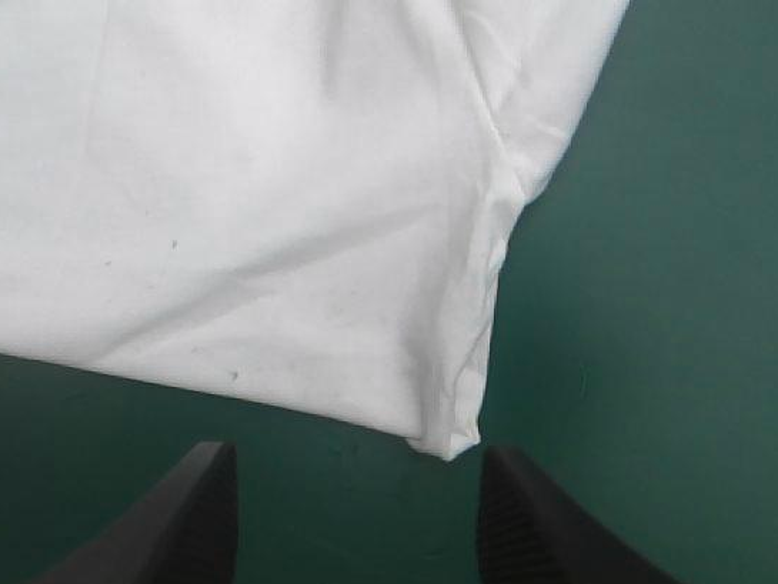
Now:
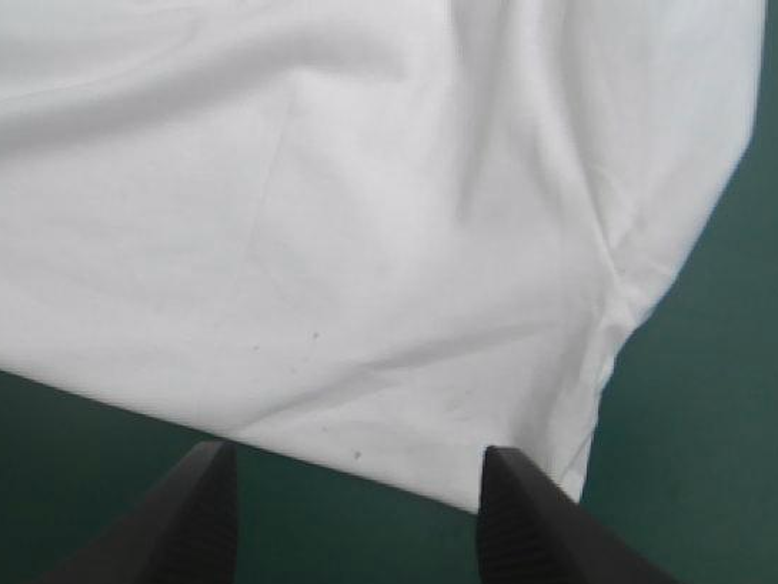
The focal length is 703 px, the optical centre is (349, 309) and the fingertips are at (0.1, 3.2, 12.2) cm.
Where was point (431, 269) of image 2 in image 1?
[297, 154]
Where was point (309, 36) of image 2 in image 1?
out of view
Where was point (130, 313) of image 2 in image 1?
out of view
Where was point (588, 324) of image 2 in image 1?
[474, 202]
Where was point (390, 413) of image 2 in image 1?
[267, 325]
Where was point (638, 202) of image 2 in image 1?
[521, 52]
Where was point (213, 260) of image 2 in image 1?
[46, 164]
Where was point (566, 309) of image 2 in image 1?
[448, 187]
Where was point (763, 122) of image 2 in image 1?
out of view
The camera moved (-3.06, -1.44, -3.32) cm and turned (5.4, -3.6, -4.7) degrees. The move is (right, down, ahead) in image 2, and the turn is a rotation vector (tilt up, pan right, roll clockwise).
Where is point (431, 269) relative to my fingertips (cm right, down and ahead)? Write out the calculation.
Match in image 1: (297, 154)
Lens distortion: small
Without the rotation = (297, 154) rotated by (-5.4, 3.6, 4.7) degrees = (352, 221)
Shift in x = 352 - 431 = -79 px
Pixels from centre = 352 - 349 = 3 px
Depth = (focal length * move right - pixels from centre * move ahead) / shift = (703 * (-3.06) - 3 * (-3.32)) / (-79) = (-2151.18 - (-9.96)) / (-79) = -2141.22 / (-79) = 27.1 cm
Right of the camera = (x - centre x) * depth / focal length = (431 - 349) * 27.1 / 703 = 3.2 cm
Down from the camera = (y - centre y) * depth / focal length = (269 - 309) * 27.1 / 703 = -1.5 cm
From the fingertips = (right, down, depth) - fingertips = (3.2, -1.5, 27.1) - (0.1, 3.2, 12.2) = (3.1, -4.7, 14.9) cm
Between the fingers? no
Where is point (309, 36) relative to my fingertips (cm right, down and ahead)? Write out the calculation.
Match in image 1: out of view, so can't triangulate
Estimated depth ~ 28.7 cm
Right of the camera = (x - centre x) * depth / focal length = (309 - 349) * 28.7 / 703 = -1.6 cm
Down from the camera = (y - centre y) * depth / focal length = (36 - 309) * 28.7 / 703 = -11.1 cm
From the fingertips = (right, down, depth) - fingertips = (-1.6, -11.1, 28.7) - (0.1, 3.2, 12.2) = (-1.7, -14.3, 16.5) cm
Between the fingers? no
